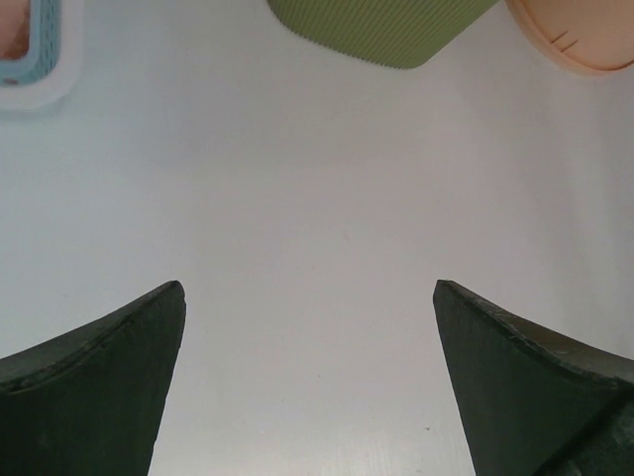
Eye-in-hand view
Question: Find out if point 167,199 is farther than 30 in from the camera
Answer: no

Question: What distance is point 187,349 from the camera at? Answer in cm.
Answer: 34.3

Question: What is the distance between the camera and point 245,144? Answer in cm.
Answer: 38.5

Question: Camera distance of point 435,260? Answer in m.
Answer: 0.427

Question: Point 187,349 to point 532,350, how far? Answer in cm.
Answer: 30.5

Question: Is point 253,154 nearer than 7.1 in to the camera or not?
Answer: no

